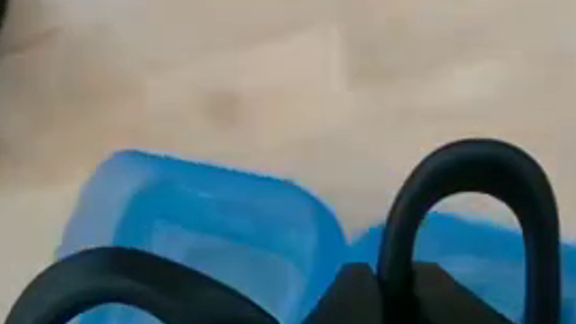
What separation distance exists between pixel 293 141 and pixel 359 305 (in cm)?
18.5

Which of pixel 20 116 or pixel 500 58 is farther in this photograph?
pixel 20 116

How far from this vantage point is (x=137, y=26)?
35.8cm

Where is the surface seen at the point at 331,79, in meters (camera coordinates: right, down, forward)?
(0.017, -0.032, 0.271)

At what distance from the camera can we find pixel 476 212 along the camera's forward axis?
21.8 centimetres

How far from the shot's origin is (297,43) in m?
0.289

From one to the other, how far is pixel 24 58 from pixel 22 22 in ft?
0.101

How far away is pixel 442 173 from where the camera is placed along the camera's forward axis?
102 mm

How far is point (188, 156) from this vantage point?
0.301 m

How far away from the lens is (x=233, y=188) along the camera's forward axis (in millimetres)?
256

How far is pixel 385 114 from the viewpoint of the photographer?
9.83 inches

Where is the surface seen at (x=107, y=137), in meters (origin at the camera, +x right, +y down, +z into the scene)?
(-0.086, -0.012, 0.338)

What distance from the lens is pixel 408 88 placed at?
24.8 centimetres

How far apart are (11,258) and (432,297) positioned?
301mm

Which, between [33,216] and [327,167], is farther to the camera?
[33,216]

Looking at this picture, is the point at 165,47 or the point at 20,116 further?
the point at 20,116

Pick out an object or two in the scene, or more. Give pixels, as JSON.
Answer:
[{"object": "black-handled scissors", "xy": [476, 201]}]

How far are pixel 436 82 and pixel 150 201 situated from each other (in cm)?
12.5
